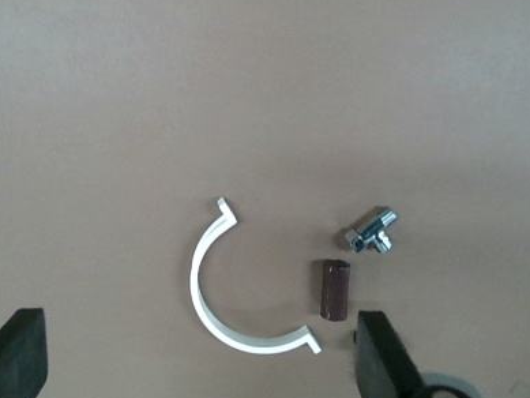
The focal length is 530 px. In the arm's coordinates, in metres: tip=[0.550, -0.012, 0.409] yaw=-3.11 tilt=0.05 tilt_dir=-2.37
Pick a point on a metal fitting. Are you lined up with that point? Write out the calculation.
Metal fitting: at (368, 236)
Going straight down, the gripper lands at: (211, 178)
Gap right in the picture ≈ 0.169 m
Gap up in the picture ≈ -0.065 m
Picture right, in the arm's axes = (cos(yaw), sin(yaw)) = (cos(-3.11), sin(-3.11)) = (-1.000, -0.032)
Picture up, in the arm's axes = (-sin(yaw), cos(yaw)) = (0.032, -1.000)
Move = gap right × picture right + gap up × picture up = 0.169 × (-1.000, -0.032) + (-0.065) × (0.032, -1.000) = (-0.171, 0.060) m
Goal = tip + move = (0.550, -0.012) + (-0.171, 0.060) = (0.379, 0.048) m
Length of the move = √((-0.171)² + 0.060²) = 0.181 m
Lined up (within 0.02 m)? 0.181 ≥ 0.02, so no
